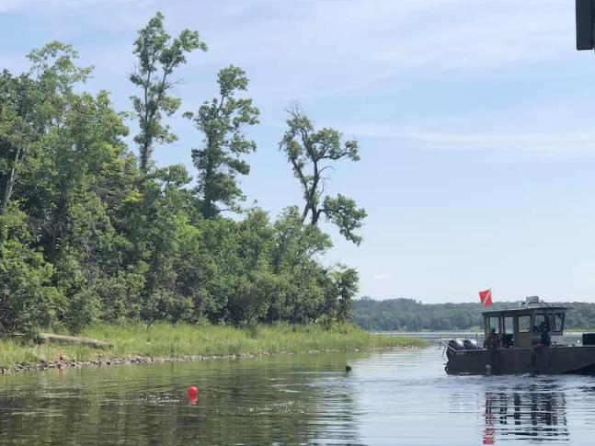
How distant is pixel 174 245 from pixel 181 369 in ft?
86.0

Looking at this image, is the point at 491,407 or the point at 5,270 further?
the point at 5,270

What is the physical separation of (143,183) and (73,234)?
14029mm

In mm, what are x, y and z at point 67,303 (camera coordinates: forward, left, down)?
(57098, 12843, 4469)

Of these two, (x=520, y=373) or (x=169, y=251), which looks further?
(x=169, y=251)

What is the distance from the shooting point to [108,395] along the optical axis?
2998cm

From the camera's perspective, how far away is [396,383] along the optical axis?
38.3 metres

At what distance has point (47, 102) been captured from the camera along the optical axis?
57.8 metres

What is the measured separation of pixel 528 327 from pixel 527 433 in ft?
76.7

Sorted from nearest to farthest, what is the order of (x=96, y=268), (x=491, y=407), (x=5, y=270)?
(x=491, y=407) < (x=5, y=270) < (x=96, y=268)

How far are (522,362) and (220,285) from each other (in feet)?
135

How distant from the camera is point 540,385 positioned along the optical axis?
116 feet

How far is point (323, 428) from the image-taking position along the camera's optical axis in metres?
21.0

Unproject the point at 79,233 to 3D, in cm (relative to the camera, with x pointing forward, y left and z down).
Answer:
(6221, 1327, 62)

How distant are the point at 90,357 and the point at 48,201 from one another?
11524 mm

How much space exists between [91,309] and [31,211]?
6.93 meters

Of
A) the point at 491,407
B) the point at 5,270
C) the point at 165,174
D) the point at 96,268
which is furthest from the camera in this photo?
the point at 165,174

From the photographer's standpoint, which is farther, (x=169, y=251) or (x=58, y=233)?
(x=169, y=251)

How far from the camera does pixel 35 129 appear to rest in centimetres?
5792

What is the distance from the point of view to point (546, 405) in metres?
27.0

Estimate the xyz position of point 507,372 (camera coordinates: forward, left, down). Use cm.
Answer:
(4277, -879, 628)

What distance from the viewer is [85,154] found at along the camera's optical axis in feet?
200

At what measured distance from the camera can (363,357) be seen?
231ft
